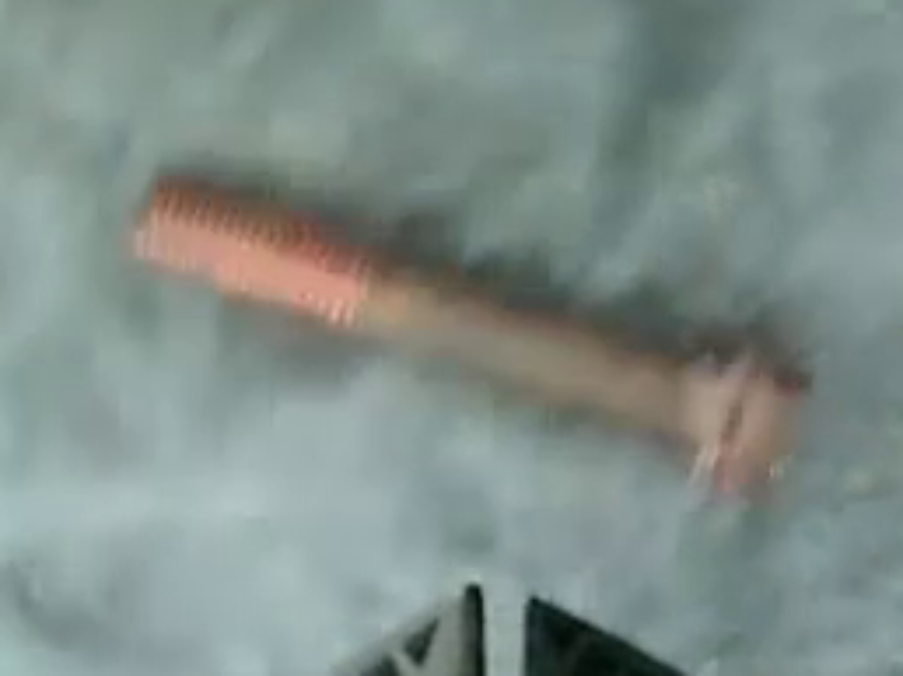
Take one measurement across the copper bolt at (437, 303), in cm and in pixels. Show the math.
Real span ~ 7.2 cm
Edges: (153, 190), (790, 443)
Span in pixels = sqrt((790 - 153)**2 + (443 - 190)**2) = 685 px
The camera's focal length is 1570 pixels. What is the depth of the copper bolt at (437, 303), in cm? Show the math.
Distance = focal length * real span / span in pixels = 1570 * 7.2 / 685 = 16.5 cm
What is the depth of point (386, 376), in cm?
17.1
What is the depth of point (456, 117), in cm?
16.1
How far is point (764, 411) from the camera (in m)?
0.17
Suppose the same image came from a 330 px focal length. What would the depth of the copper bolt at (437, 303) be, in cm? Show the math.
Distance = focal length * real span / span in pixels = 330 * 7.2 / 685 = 3.5 cm
